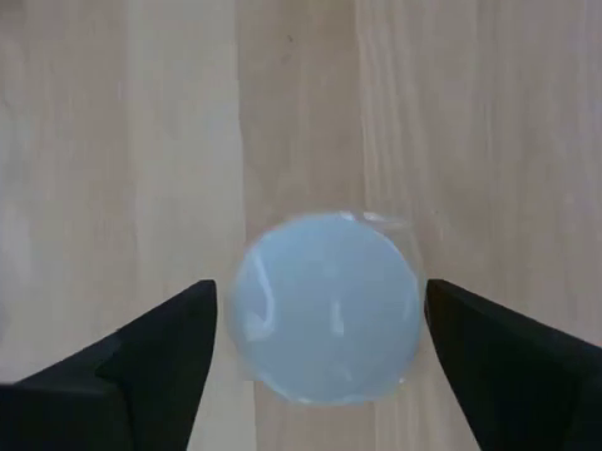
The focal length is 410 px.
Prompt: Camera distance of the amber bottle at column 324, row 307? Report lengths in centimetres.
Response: Estimated at 9.1 centimetres.

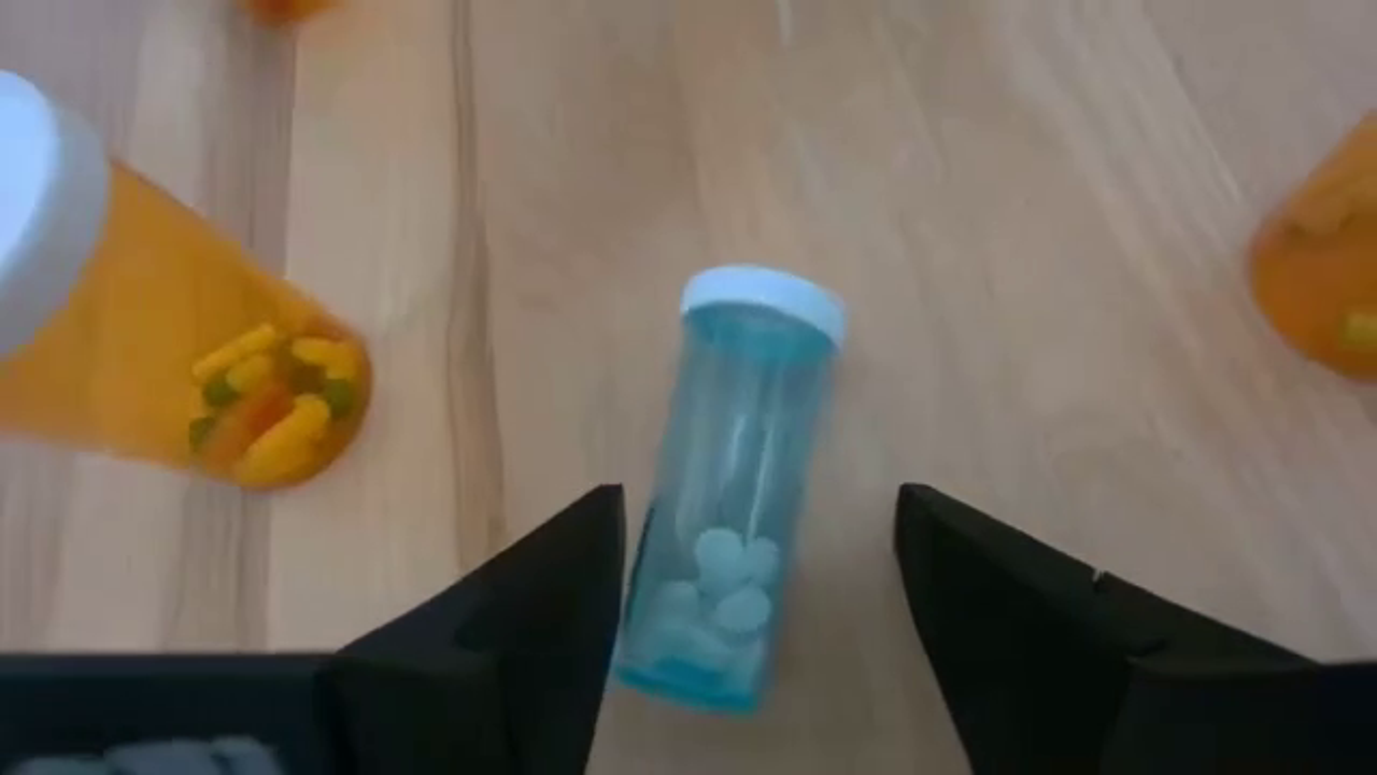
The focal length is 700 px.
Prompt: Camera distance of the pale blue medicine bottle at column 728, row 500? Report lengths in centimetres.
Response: Estimated at 10.1 centimetres.

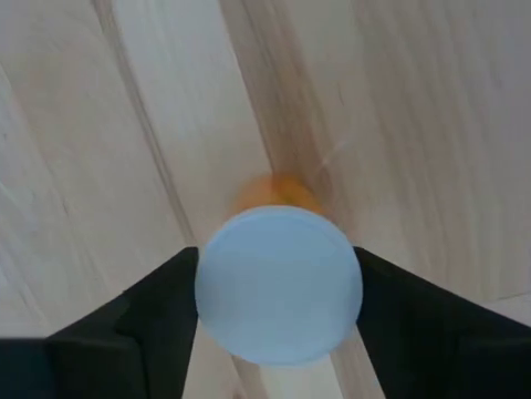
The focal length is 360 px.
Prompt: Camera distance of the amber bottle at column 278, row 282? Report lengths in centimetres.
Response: Estimated at 9.3 centimetres.

